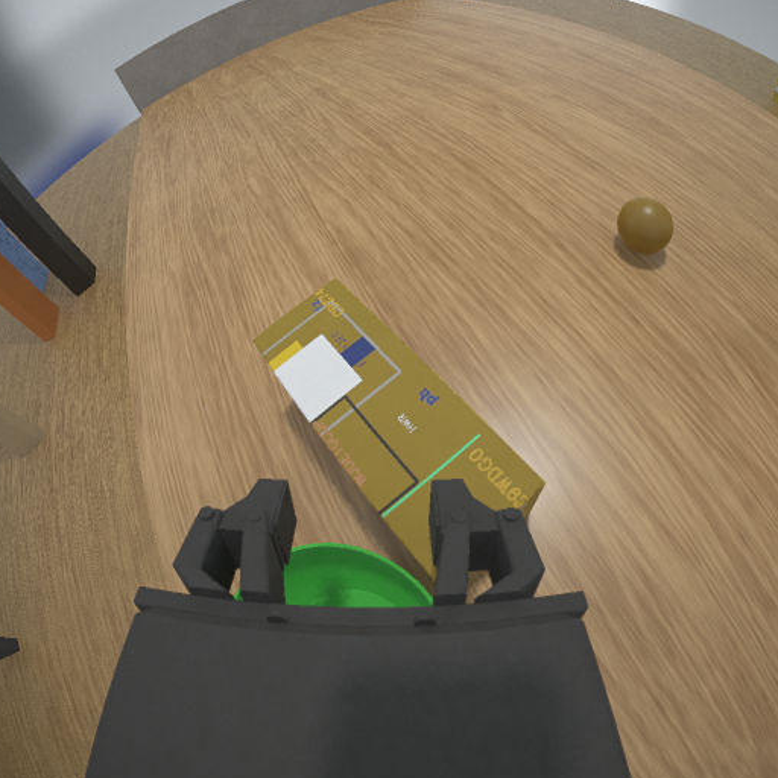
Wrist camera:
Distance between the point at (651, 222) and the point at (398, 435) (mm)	222
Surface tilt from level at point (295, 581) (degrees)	55
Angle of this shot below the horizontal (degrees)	60
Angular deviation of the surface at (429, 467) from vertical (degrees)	90
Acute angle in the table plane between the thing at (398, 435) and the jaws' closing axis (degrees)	53
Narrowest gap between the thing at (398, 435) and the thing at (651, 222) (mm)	182
